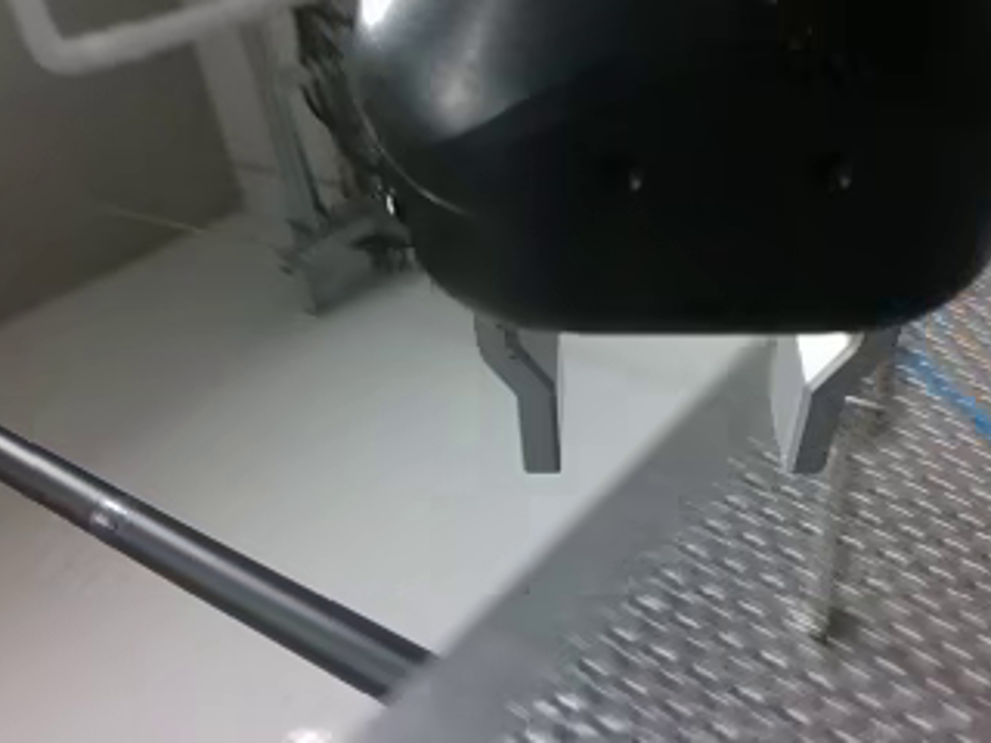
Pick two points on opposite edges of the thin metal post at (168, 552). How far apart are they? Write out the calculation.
True span ≈ 2.7 cm
Endpoints: (159, 570), (183, 524)
Apparent span = √((183 − 159)² + (570 − 524)²) = 52 px
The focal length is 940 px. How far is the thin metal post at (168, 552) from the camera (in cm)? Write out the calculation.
Distance = focal length × true span ÷ apparent span = 940 × 2.7 ÷ 52 = 48.8 cm
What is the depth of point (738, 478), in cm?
48.3
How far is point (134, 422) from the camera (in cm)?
190.6
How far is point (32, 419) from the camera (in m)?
1.952
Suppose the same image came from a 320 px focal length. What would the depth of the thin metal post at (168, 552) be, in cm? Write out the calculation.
Distance = focal length × true span ÷ apparent span = 320 × 2.7 ÷ 52 = 16.6 cm
